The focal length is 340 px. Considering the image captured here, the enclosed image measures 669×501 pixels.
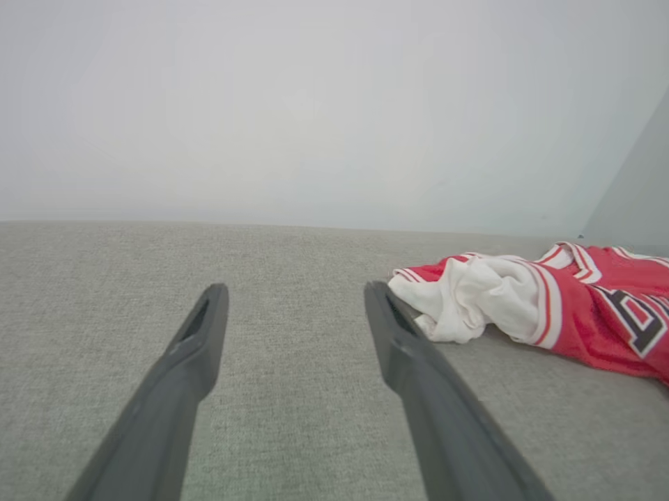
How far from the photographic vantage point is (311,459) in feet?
0.522

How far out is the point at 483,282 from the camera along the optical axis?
0.747ft

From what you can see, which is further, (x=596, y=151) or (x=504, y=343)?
(x=596, y=151)

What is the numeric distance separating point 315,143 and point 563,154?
411 mm

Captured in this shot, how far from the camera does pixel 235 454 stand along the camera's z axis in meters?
0.155

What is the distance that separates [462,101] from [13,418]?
1.790 feet

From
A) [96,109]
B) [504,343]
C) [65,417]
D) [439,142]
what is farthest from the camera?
[439,142]

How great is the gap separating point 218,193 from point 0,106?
0.870 feet

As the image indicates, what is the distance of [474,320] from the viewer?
0.774 feet

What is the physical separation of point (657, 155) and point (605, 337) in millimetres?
566

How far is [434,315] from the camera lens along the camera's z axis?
0.245 m

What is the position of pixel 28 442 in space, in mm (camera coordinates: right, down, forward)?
(-139, 88, 140)

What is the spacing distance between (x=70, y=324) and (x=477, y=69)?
0.523 meters

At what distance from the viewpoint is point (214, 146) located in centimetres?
42.2

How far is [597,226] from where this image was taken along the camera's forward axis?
69.1cm

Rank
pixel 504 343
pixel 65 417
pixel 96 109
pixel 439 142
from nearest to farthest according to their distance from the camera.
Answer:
pixel 65 417 < pixel 504 343 < pixel 96 109 < pixel 439 142

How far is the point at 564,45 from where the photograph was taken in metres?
0.479

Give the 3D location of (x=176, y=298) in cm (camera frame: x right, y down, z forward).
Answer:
(-11.1, 3.4, 23.2)

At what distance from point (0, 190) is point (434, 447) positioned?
0.557 meters

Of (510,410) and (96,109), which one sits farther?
(96,109)

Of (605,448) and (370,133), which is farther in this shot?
(370,133)

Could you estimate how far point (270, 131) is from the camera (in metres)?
0.429

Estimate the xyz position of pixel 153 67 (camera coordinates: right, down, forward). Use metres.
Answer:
(-0.202, -0.206, 0.357)
